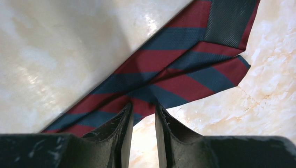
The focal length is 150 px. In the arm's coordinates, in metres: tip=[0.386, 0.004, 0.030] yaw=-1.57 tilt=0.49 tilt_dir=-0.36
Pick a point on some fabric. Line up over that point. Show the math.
Fabric: at (167, 73)
Going straight down, the gripper lands at: (143, 103)
Gap right in the image ≈ 0.024 m
Gap up in the image ≈ 0.029 m
Image right, in the arm's axes = (cos(yaw), sin(yaw)) = (cos(-1.57), sin(-1.57)) = (0.001, -1.000)
Image up, in the arm's axes = (-sin(yaw), cos(yaw)) = (1.000, 0.001)
Move = gap right × image right + gap up × image up = 0.024 × (0.001, -1.000) + 0.029 × (1.000, 0.001) = (0.029, -0.024) m
Goal = tip + move = (0.386, 0.004) + (0.029, -0.024) = (0.415, -0.020) m
Distance to move = √(0.029² + (-0.024)²) = 0.038 m
Lined up before moving (within 0.02 m)? 0.038 ≥ 0.02, so no
